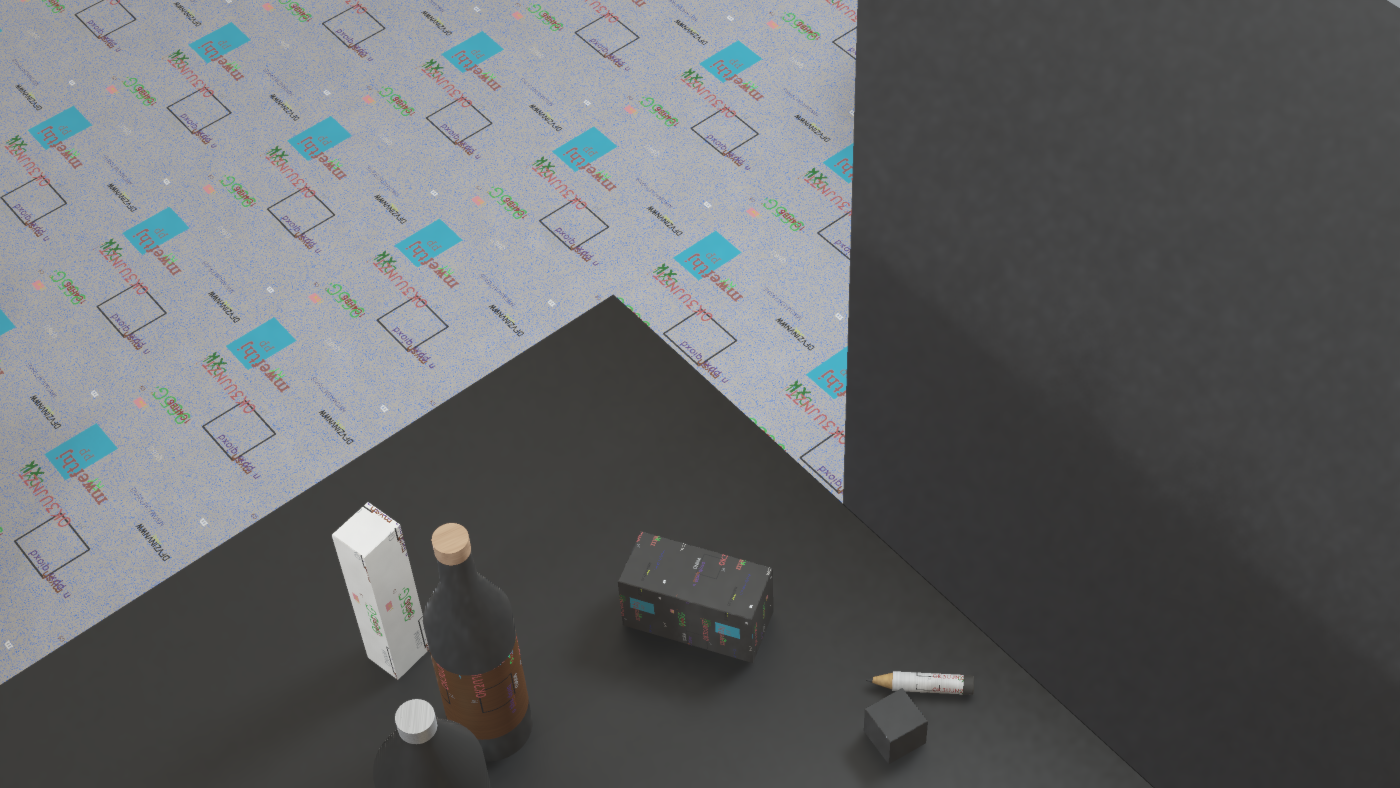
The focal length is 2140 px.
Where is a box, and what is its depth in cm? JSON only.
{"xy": [382, 589], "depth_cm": 189.9}
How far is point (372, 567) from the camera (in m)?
1.87
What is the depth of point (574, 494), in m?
2.13
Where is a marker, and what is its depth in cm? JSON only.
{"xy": [926, 682], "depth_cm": 196.5}
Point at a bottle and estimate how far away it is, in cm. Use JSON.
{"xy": [476, 649], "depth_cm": 180.3}
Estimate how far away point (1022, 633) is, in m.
2.77
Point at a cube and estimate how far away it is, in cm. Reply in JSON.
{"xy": [895, 725], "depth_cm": 191.1}
